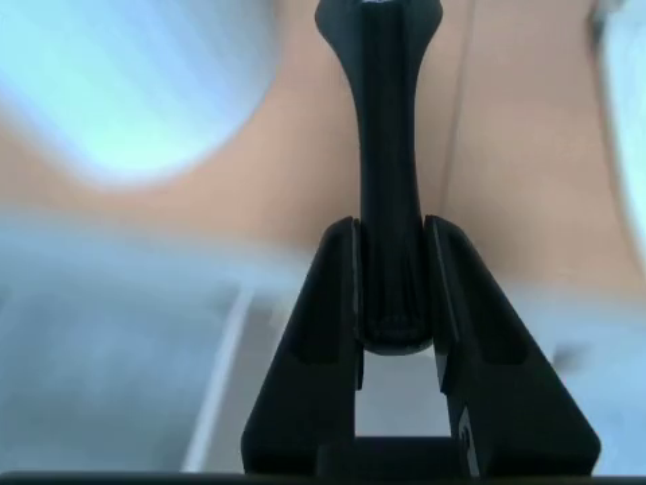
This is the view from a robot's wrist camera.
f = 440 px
- Measure the straight-line distance from point [294, 240] to the slim black handle at pixel [389, 135].
Options: 7.3 centimetres | 12.8 centimetres
- 12.8 centimetres
- What depth does the camera see point [630, 100] at?
Options: 10.9 centimetres | 5.1 centimetres | 23.6 centimetres
- 23.6 centimetres
- Estimate how far point [477, 94] lies from point [630, 100] in the physical scene.
Options: 16.7 centimetres | 61.7 centimetres | 32.1 centimetres | 8.7 centimetres
- 8.7 centimetres
- The slim black handle at pixel [389, 135]: more than 20 centimetres from the lens or not?
Options: Yes | No
- No
- Would point [477, 94] be more than 10 centimetres from the camera in this shot?
Options: No | Yes
- Yes
